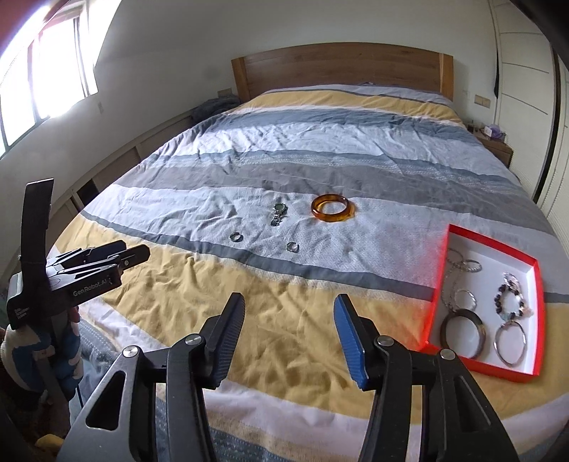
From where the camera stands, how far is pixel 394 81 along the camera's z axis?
46.51 inches

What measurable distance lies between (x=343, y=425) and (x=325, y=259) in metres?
0.230

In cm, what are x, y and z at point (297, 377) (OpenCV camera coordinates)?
(0.9, 14.9, 21.0)

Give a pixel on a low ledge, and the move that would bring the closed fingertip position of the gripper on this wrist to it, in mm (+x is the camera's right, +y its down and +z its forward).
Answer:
[142, 149], offset (-1175, -776, 1222)

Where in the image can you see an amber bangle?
(331,208)

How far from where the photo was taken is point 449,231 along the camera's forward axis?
0.936ft

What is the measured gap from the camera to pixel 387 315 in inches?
9.57

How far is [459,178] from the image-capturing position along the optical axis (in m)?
0.440

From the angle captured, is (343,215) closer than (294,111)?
Yes

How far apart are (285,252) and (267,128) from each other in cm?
77.6

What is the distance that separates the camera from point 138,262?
191 millimetres

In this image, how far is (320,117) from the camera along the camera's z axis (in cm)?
92.5

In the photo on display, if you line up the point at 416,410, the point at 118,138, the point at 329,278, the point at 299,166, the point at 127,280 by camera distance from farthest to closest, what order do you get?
1. the point at 118,138
2. the point at 299,166
3. the point at 127,280
4. the point at 329,278
5. the point at 416,410

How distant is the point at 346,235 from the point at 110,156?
1700mm

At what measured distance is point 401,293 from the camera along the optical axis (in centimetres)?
26.0

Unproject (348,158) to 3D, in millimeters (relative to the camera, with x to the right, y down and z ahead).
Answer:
(164, -232, 563)

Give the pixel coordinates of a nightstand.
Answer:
(496,148)

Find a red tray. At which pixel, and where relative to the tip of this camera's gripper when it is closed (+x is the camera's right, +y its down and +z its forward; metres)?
(438, 297), offset (0.176, 0.029, 0.082)

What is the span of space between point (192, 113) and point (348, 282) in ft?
7.093

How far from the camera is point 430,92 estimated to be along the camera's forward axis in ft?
3.409

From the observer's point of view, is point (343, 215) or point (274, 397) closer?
point (274, 397)
